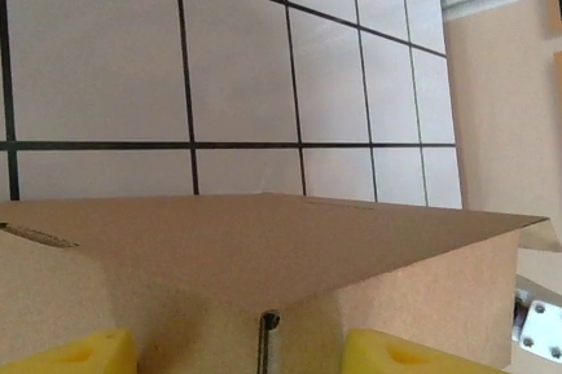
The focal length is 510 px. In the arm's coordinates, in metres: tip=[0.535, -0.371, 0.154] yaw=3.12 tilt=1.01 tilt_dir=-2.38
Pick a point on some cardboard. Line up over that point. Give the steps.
Cardboard: at (21, 277)
Spot straight below the gripper: (238, 353)
Offset right in the picture ~ -0.012 m
Offset up in the picture ~ 0.012 m
Picture right, in the arm's axes = (cos(yaw), sin(yaw)) = (cos(3.12), sin(3.12)) = (-1.000, 0.022)
Picture up, in the arm's axes = (-sin(yaw), cos(yaw)) = (-0.022, -1.000)
Move = offset right * picture right + offset up * picture up = -0.012 * (-1.000, 0.022) + 0.012 * (-0.022, -1.000) = (0.012, -0.012) m
Target = tip + move = (0.535, -0.371) + (0.012, -0.012) = (0.547, -0.383) m
Distance to move = sqrt(0.012**2 + (-0.012)**2) = 0.017 m
Lined up before moving (within 0.02 m)? 0.017 < 0.02, so yes
